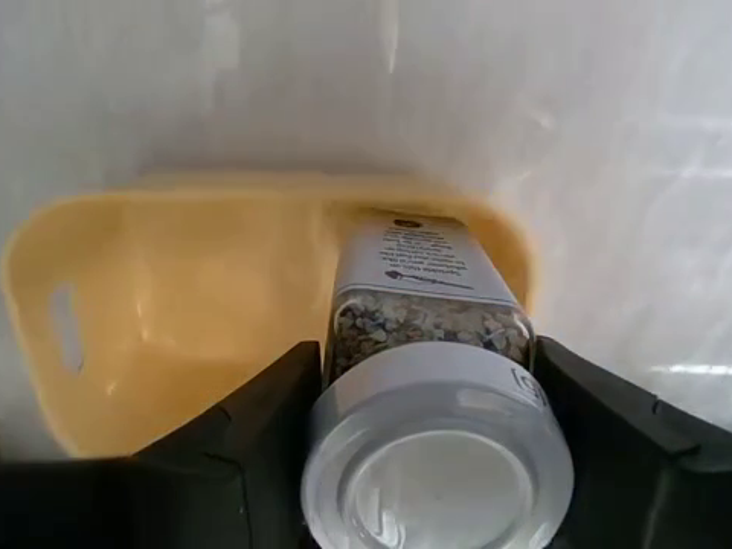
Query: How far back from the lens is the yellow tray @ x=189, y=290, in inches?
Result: 8.5 inches.
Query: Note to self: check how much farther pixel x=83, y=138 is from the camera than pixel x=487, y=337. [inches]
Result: 3.5 inches.
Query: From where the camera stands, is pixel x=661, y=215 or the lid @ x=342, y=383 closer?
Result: The lid @ x=342, y=383.
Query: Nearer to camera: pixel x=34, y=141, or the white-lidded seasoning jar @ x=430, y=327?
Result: The white-lidded seasoning jar @ x=430, y=327.
